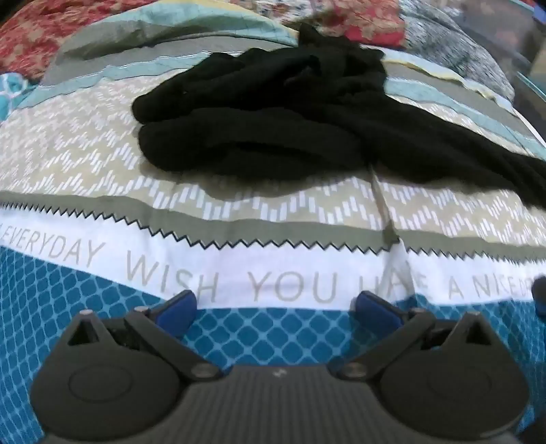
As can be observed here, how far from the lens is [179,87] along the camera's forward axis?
180 millimetres

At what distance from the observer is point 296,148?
0.544ft

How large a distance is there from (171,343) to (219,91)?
17.4 cm

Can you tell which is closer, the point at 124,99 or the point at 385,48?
the point at 124,99

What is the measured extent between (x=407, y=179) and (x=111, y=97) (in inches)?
16.36

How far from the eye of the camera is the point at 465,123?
0.285 m

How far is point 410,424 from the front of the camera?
1.46 inches

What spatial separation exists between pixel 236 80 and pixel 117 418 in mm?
209

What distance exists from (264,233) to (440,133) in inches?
7.36

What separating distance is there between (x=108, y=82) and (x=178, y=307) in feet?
1.594

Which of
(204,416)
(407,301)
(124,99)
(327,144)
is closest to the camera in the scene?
(204,416)

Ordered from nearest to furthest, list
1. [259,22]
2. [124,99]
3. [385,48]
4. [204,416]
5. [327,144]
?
[204,416]
[327,144]
[124,99]
[259,22]
[385,48]

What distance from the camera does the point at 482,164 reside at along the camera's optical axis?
0.613ft

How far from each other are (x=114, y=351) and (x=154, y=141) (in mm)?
149

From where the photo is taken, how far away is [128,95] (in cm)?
28.9

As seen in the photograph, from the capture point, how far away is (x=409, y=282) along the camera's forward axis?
13.1cm

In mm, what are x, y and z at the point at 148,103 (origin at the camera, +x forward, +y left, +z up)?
(185, 118, 117)

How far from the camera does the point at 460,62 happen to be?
0.489 metres

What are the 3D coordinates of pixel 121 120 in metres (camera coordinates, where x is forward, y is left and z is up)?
(0.238, 0.188, 0.136)

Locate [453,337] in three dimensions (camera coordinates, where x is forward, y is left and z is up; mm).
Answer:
(64, -57, -33)

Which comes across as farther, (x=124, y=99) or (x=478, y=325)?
(x=124, y=99)

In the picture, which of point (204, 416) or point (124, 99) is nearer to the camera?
point (204, 416)

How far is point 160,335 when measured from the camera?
0.072 m
